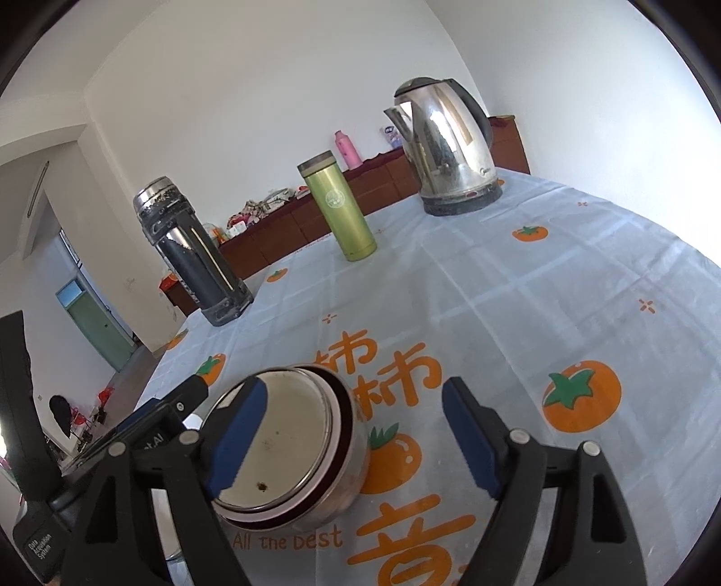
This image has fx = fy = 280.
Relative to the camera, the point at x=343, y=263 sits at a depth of 48 cm.
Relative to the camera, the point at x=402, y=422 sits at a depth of 19 cm.
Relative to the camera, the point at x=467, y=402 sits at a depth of 9 cm.
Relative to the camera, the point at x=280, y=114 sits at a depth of 192 cm.
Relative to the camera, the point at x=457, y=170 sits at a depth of 40 cm.
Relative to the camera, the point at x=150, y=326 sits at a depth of 307 cm.
